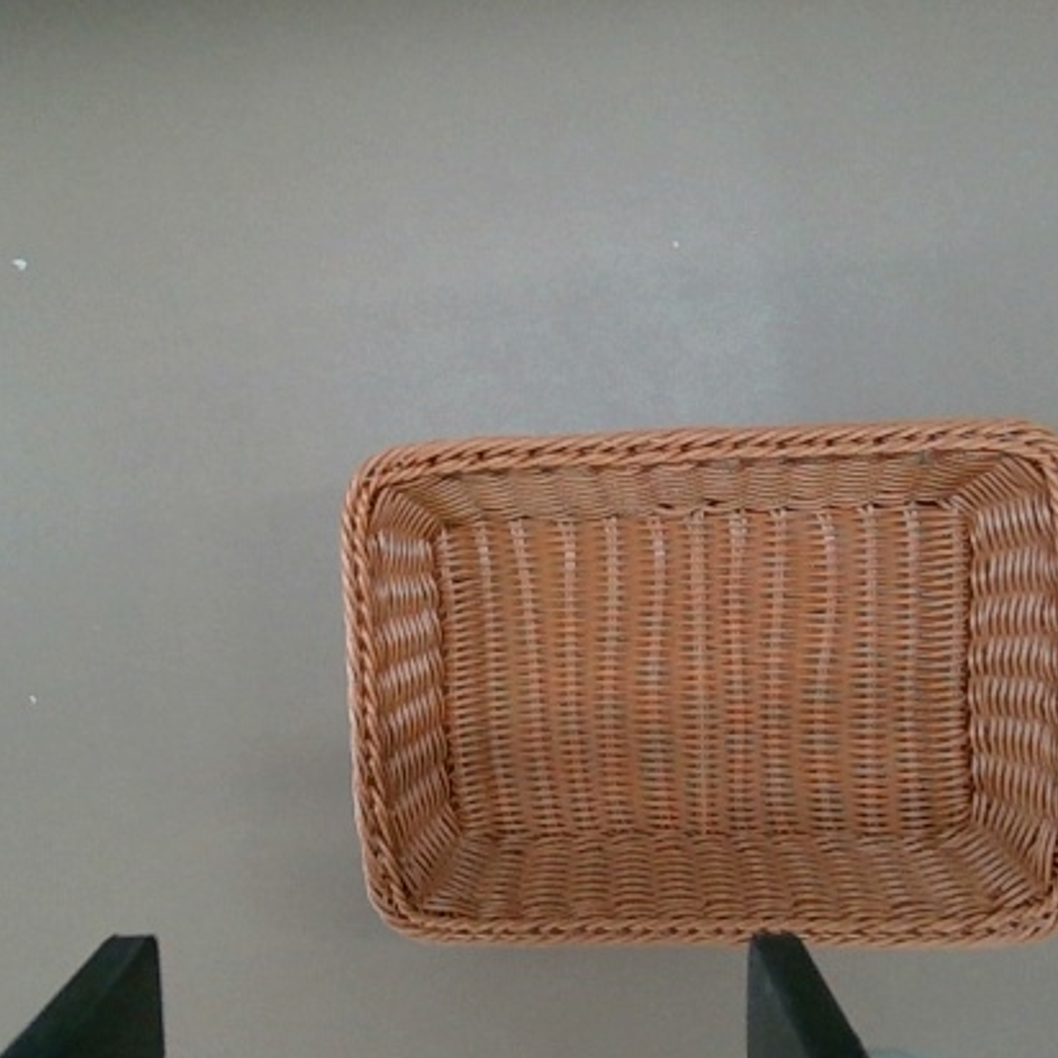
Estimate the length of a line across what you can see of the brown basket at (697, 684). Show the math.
Real size ≈ 23.8 cm
Edges: (714, 431), (725, 942)
Apparent size = √((725 − 714)² + (942 − 431)²) = 511 px
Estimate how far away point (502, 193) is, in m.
0.516
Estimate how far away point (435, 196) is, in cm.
52.0
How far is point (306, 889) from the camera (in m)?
0.552
